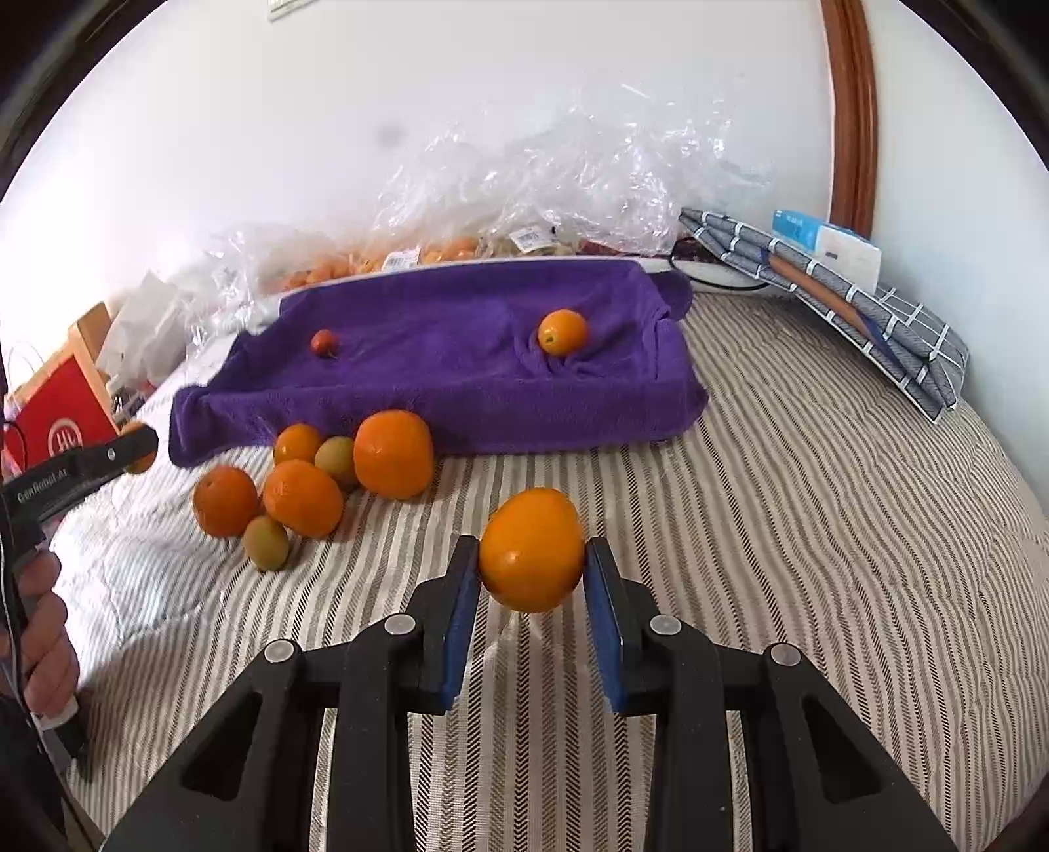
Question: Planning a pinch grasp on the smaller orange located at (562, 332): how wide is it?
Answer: 3.5 centimetres

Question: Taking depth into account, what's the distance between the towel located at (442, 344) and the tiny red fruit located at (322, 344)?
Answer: roughly 10.5 centimetres

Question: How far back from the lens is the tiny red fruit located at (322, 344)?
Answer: Estimated at 29.3 centimetres.

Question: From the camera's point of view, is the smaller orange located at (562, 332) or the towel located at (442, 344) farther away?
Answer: The towel, by depth.

